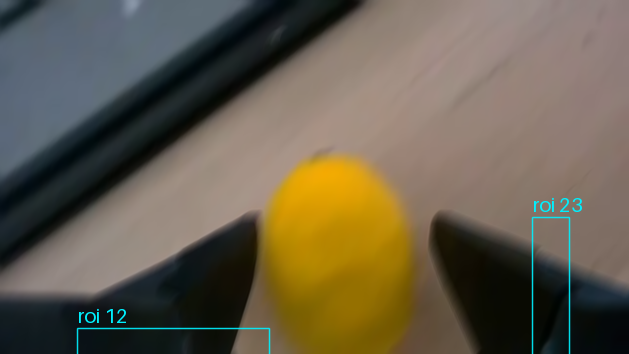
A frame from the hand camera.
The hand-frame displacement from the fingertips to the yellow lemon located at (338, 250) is 3 mm left, 6 mm down and 0 mm forward.
